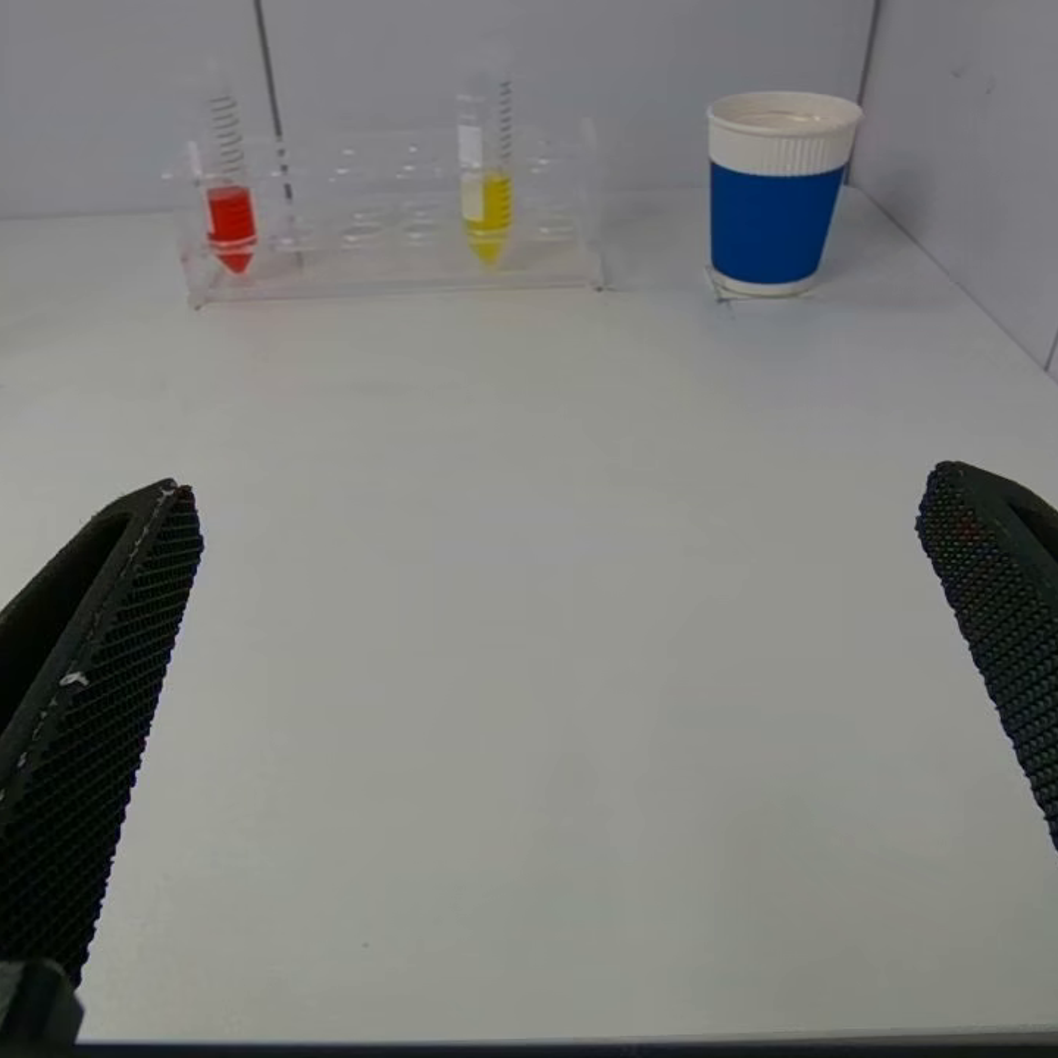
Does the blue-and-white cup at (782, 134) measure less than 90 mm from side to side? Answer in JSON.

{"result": true}

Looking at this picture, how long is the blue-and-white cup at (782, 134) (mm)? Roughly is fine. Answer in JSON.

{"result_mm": 110}

